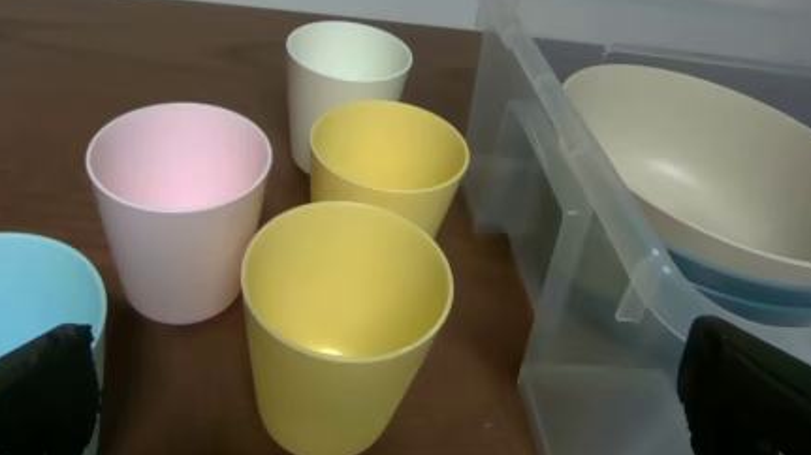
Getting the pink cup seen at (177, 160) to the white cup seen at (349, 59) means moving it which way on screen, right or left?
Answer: right
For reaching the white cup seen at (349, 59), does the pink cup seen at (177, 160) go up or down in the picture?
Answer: up
